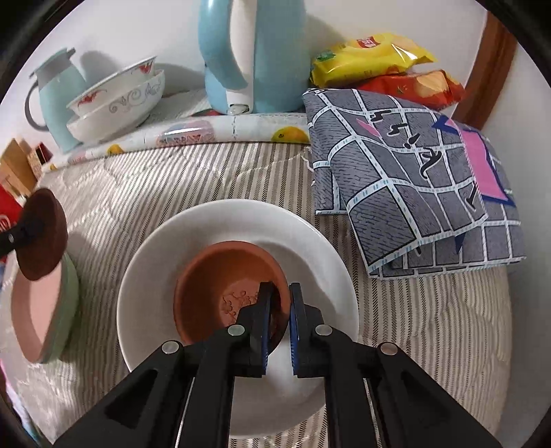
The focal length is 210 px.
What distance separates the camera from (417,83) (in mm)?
155

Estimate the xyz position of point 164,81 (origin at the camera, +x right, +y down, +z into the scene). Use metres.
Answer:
(-0.190, -0.251, 0.241)

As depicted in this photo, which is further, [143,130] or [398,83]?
[143,130]

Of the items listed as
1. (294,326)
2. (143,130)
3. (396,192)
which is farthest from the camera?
(143,130)

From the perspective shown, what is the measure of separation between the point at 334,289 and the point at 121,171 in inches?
11.22

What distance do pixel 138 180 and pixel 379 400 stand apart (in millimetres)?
279

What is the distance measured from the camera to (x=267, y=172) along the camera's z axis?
0.668 feet

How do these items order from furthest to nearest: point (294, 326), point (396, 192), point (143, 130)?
1. point (143, 130)
2. point (396, 192)
3. point (294, 326)

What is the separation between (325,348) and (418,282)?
130 millimetres

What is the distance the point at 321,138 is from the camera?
0.156 meters

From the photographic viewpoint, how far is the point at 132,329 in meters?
0.084

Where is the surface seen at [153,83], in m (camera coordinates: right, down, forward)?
(-0.187, -0.224, 0.212)

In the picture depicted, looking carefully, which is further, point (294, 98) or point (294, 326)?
point (294, 98)

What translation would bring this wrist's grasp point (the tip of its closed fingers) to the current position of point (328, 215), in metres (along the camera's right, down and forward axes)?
(0.041, -0.053, 0.051)

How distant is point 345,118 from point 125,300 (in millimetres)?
194

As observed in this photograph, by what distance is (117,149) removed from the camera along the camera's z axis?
0.705 ft

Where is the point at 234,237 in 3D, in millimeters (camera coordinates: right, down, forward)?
(-27, 2, 124)

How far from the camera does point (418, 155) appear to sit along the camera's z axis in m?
0.158

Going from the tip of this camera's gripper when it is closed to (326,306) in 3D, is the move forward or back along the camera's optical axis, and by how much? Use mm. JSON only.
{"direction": "back", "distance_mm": 27}

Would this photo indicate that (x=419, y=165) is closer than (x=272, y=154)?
Yes

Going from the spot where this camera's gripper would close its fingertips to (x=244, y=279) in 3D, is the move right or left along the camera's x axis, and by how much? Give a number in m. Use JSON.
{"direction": "left", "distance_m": 0.023}

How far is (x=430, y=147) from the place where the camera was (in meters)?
0.158

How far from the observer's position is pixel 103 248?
16.5 centimetres

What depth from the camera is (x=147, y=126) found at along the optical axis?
234mm

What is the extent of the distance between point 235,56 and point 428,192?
22.6cm

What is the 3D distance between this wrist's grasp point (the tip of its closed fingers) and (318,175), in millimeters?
100
